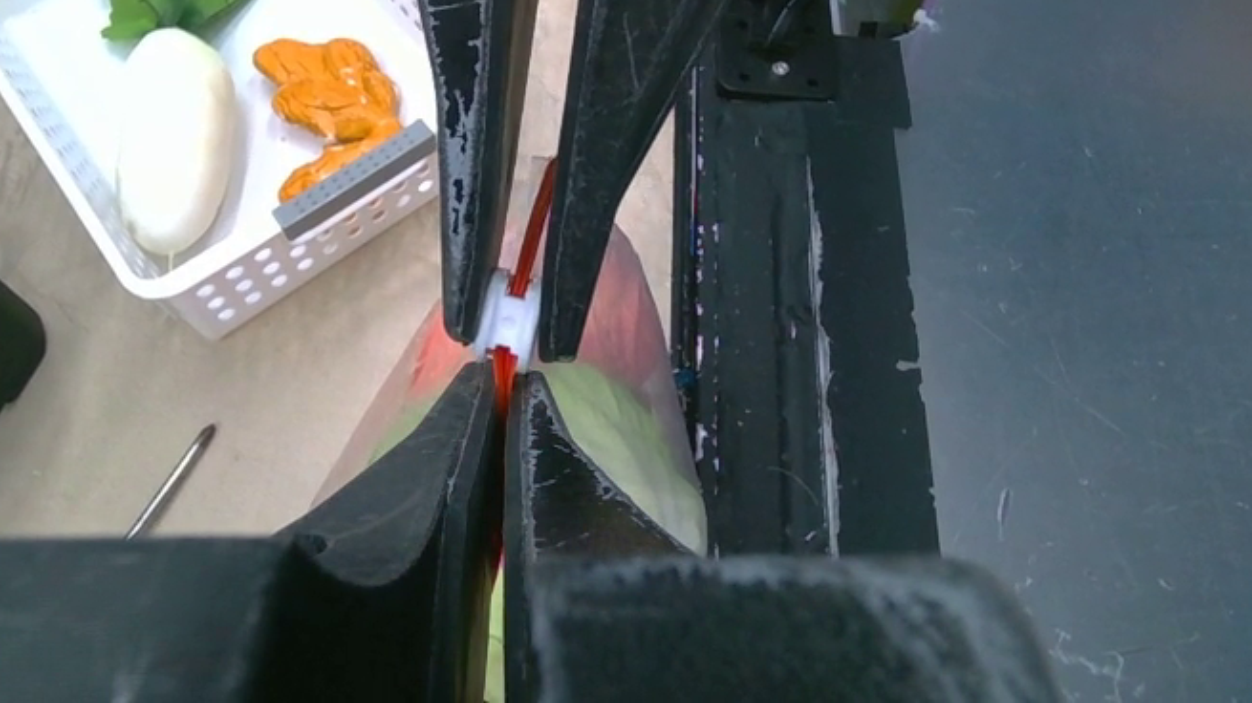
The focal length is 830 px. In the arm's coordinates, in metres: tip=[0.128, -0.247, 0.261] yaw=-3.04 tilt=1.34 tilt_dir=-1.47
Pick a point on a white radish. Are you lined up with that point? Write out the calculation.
White radish: at (180, 111)
Going straight down, the gripper lands at: (506, 384)
Offset right in the picture ≈ -0.180 m
Offset up in the picture ≈ 0.209 m
Picture right, in the arm's axes = (cos(yaw), sin(yaw)) = (cos(-3.04), sin(-3.04)) = (-0.995, -0.101)
Picture up, in the arm's axes = (-sin(yaw), cos(yaw)) = (0.101, -0.995)
Move = offset right × picture right + offset up × picture up = -0.180 × (-0.995, -0.101) + 0.209 × (0.101, -0.995) = (0.200, -0.190) m
Goal = tip + move = (0.128, -0.247) + (0.200, -0.190) = (0.328, -0.437) m
Length of the move = √(0.200² + (-0.190)²) = 0.276 m
Lined up (within 0.02 m)? 0.276 ≥ 0.02, so no
